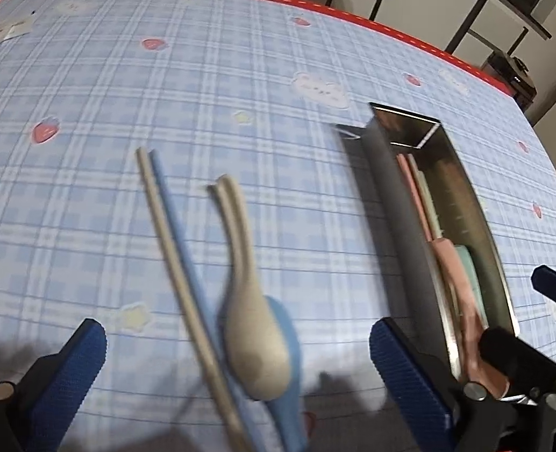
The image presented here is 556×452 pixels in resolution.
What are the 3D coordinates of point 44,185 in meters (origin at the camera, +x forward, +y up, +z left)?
(0.196, 0.030, 0.168)

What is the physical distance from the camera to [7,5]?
291mm

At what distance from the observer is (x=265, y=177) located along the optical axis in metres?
0.26

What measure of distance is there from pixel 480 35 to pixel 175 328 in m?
1.74

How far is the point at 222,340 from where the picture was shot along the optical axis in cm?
18.8

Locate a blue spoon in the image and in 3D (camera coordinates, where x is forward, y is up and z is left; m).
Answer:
(291,403), at (0.179, -0.106, -0.011)

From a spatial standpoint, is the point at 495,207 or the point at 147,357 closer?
the point at 147,357

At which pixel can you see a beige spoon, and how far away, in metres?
(252,338), 0.173 metres

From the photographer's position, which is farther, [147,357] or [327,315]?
[327,315]

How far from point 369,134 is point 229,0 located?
12.01 inches

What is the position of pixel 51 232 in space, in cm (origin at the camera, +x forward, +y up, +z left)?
(18.3, -0.4, 15.0)

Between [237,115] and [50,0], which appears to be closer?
[237,115]

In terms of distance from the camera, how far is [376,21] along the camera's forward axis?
3.824 feet

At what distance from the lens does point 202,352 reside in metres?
0.18

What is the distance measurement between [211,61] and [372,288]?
26.8 cm

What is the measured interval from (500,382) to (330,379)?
0.468ft

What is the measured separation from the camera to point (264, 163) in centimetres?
26.2

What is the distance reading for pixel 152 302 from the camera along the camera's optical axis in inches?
7.33

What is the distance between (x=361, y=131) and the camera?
0.32 m
